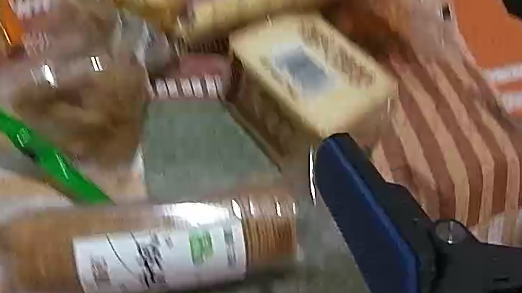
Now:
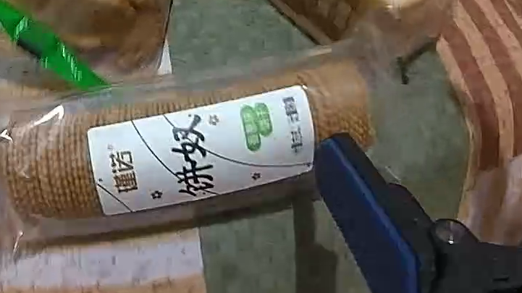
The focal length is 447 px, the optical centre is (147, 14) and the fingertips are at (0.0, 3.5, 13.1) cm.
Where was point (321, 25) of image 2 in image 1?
[268, 139]
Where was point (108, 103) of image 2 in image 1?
[90, 214]
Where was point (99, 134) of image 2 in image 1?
[82, 241]
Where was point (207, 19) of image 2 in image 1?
[176, 127]
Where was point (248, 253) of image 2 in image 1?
out of view
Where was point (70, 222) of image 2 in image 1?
out of view
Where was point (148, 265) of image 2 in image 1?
out of view
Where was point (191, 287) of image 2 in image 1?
out of view
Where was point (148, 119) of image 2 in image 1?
[119, 234]
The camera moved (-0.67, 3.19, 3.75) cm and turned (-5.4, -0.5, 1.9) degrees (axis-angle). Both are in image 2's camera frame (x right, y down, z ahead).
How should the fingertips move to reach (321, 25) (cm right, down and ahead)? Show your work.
Match in image 1: (268, 139)
Lens distortion: too large to triangulate
Depth by eye ≈ 15.9 cm
Right of the camera ≈ 6.5 cm
Down from the camera ≈ 0.4 cm
From the fingertips = (right, down, depth) - fingertips = (6.5, 0.4, 15.9) - (0.0, 3.5, 13.1) = (6.5, -3.1, 2.8) cm
Is that point where the fingertips would close? no
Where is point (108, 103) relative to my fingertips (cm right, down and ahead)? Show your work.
Match in image 1: (90, 214)
Lens distortion: too large to triangulate
Depth by eye ≈ 11.8 cm
Right of the camera = (x - centre x) × depth / focal length = (108 - 147) × 11.8 / 447 = -1.0 cm
Down from the camera = (y - centre y) × depth / focal length = (103 - 14) × 11.8 / 447 = 2.3 cm
From the fingertips = (right, down, depth) - fingertips = (-1.0, 2.3, 11.8) - (0.0, 3.5, 13.1) = (-1.0, -1.2, -1.3) cm
Is that point where the fingertips would close? maybe
